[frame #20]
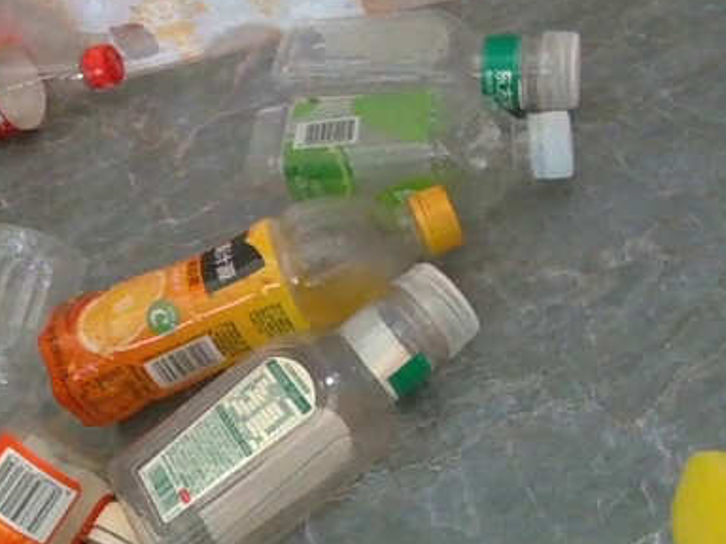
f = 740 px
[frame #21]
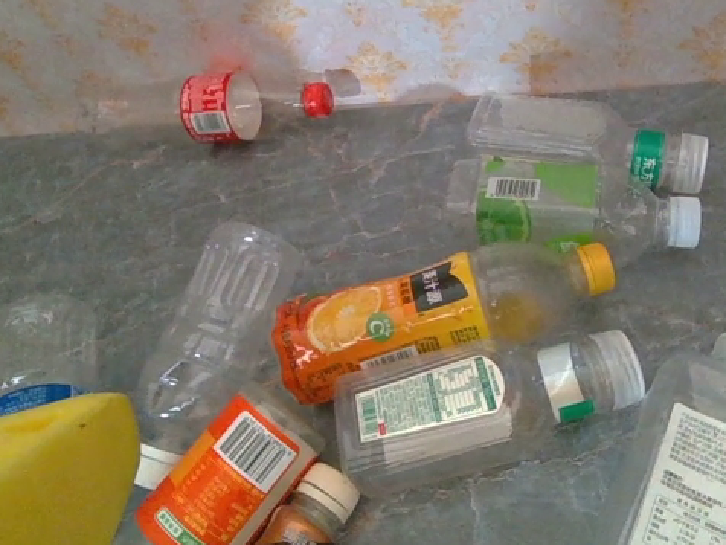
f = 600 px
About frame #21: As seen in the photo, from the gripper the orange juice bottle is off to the right.
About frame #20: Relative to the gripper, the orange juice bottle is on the left.
